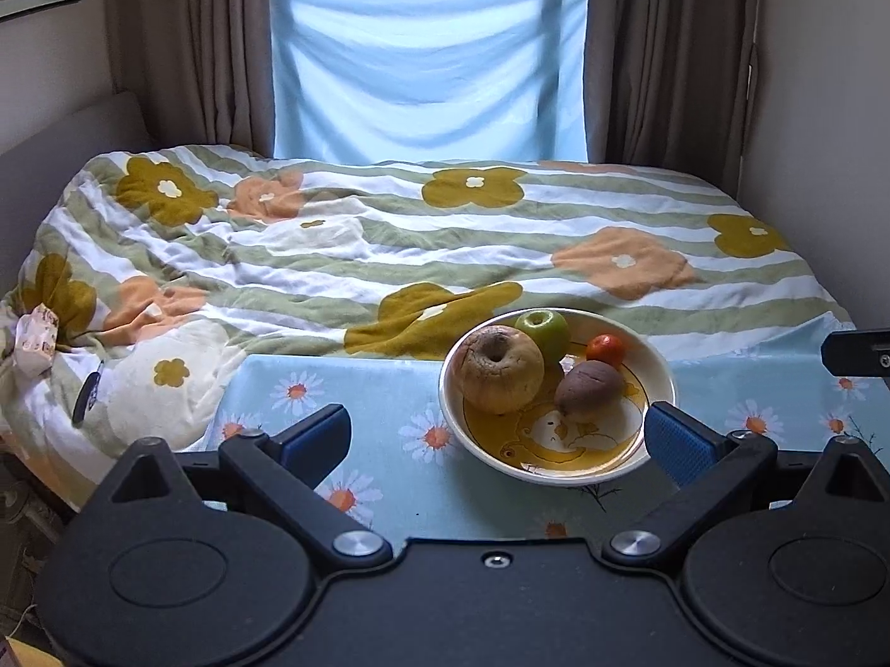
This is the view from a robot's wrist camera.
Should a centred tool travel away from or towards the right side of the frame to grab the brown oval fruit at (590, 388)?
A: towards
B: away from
A
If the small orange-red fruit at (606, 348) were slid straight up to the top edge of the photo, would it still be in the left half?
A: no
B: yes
A
